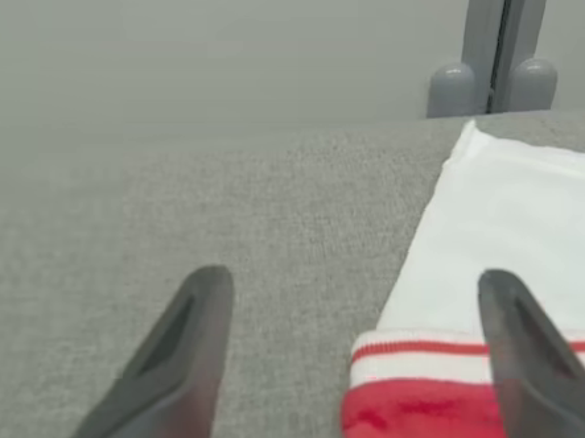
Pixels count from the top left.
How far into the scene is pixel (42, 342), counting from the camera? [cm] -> 19.2
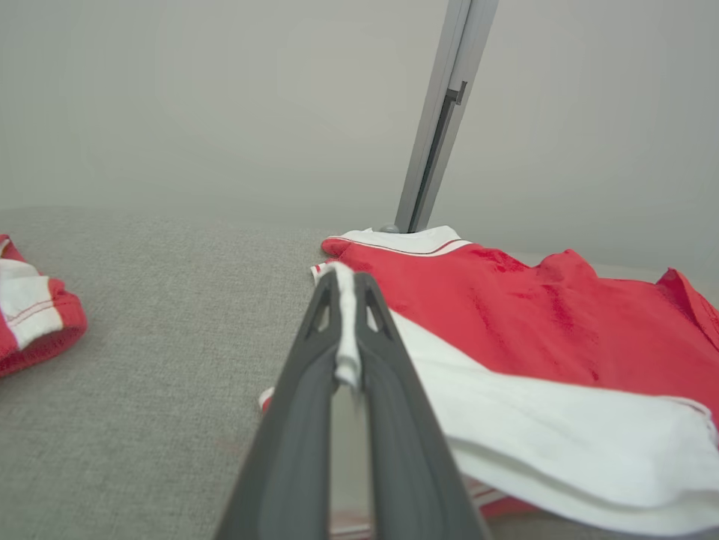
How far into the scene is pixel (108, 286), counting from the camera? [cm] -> 26.9
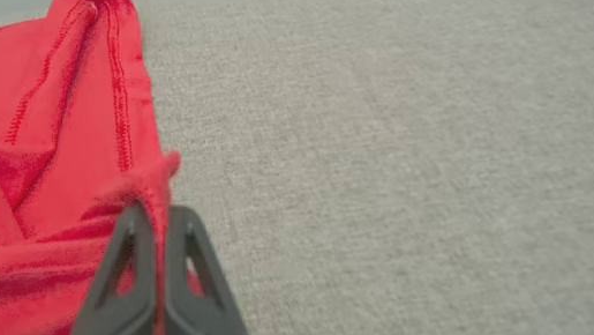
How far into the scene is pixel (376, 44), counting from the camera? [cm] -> 27.1
